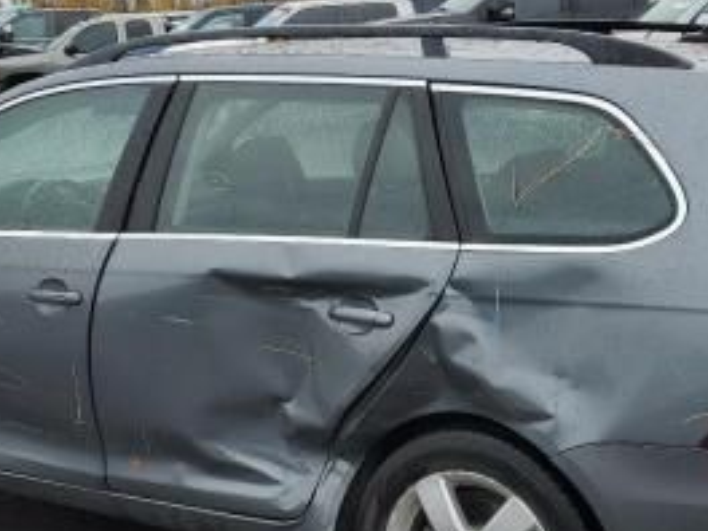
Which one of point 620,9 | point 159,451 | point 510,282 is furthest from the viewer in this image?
point 620,9

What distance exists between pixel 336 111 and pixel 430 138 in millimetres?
324

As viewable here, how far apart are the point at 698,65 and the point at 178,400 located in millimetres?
1612

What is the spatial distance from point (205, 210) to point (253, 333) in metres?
0.42

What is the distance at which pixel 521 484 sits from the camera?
11.1 feet

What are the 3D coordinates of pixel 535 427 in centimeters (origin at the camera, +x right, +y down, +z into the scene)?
(42, 37, 335)

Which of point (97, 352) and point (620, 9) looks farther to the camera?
point (620, 9)

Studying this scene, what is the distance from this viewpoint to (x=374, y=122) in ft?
12.6

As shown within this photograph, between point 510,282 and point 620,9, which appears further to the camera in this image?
point 620,9

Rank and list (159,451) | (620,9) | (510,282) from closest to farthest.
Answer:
(510,282)
(159,451)
(620,9)

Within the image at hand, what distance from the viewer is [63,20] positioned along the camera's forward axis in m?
28.4

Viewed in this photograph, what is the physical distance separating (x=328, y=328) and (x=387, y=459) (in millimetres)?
361

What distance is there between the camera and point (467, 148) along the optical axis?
3.66 meters

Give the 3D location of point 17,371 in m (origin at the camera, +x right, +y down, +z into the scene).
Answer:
(-0.99, 0.31, 4.34)

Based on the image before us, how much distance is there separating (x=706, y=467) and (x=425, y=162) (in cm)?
106

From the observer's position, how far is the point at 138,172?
4202 mm

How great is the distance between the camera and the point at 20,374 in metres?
4.33

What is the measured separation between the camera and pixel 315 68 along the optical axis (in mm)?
4021

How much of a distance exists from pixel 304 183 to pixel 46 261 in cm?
87

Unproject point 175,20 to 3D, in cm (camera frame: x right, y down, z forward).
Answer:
(-312, -428, 2616)

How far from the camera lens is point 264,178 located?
13.1 ft

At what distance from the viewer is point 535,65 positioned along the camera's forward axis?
12.1 feet

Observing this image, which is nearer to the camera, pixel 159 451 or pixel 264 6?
pixel 159 451
